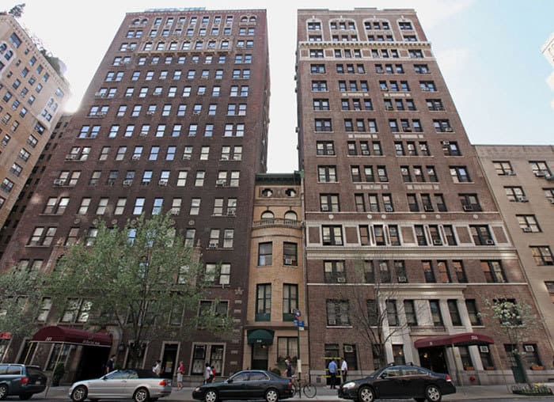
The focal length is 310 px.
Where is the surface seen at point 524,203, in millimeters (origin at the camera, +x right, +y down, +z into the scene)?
(26343, 295, 33250)

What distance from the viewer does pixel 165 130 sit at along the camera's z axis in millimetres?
41156

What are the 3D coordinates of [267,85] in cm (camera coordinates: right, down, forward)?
(-186, -2164, 5866)

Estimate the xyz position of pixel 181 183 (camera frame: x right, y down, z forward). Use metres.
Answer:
(-11.22, -2.00, 36.72)

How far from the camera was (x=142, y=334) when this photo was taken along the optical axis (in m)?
26.8

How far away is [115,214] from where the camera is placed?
3472cm

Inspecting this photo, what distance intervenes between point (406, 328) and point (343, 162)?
18902 millimetres

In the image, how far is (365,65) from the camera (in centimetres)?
4731

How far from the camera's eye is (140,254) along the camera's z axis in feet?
73.0

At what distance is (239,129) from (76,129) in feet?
73.2

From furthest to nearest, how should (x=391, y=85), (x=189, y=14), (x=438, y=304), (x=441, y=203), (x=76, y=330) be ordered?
(x=189, y=14) → (x=391, y=85) → (x=441, y=203) → (x=438, y=304) → (x=76, y=330)

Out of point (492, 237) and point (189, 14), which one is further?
point (189, 14)

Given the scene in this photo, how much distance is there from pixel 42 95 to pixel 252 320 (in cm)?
7273

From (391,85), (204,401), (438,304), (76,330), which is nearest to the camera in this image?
(204,401)

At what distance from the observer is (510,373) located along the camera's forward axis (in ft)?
82.8

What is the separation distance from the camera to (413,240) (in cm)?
3170

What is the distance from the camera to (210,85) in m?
46.1

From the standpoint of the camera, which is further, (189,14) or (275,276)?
(189,14)

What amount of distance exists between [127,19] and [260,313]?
5926 centimetres

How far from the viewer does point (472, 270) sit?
1181 inches

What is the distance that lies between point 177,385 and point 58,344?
42.5 feet

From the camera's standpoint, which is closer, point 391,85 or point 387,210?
point 387,210

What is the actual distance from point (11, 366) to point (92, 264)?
6.95 meters
